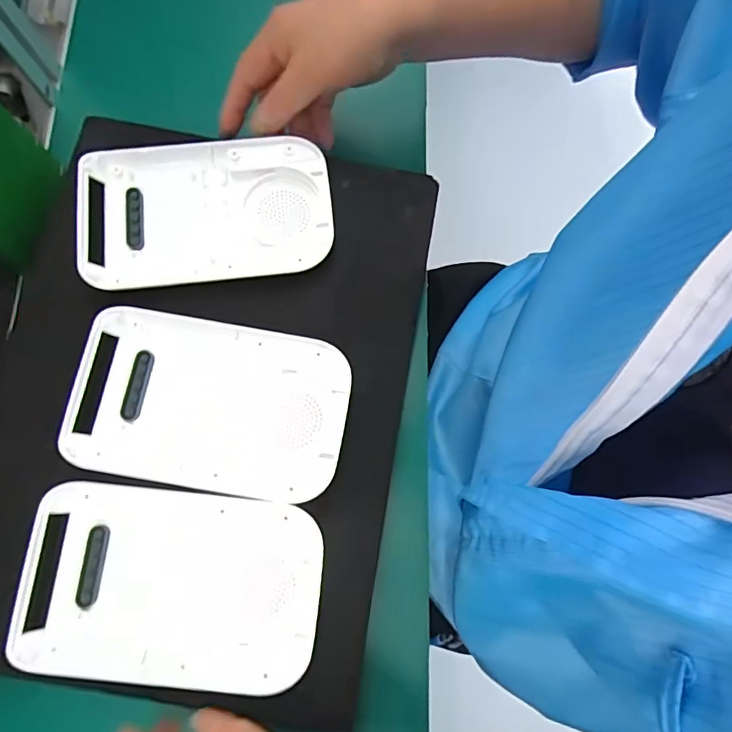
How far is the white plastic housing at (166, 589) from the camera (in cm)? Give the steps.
Edges: (19, 577), (318, 607)
True size ≈ 16.3 cm
Size in the image = √((318 − 19)² + (607 − 577)²) = 301 px
Focal length ≈ 480 px
Depth = focal length × true size ÷ size in the image = 480 × 16.3 ÷ 301 = 26.0 cm
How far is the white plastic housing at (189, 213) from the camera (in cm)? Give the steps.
Edges: (75, 223), (331, 201)
True size ≈ 16.7 cm
Size in the image = √((331 − 75)² + (223 − 201)²) = 257 px
Depth = focal length × true size ÷ size in the image = 480 × 16.7 ÷ 257 = 31.2 cm
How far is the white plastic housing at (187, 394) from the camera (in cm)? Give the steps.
Edges: (74, 383), (344, 431)
True size ≈ 16.1 cm
Size in the image = √((344 − 74)² + (431 − 383)²) = 274 px
Depth = focal length × true size ÷ size in the image = 480 × 16.1 ÷ 274 = 28.2 cm
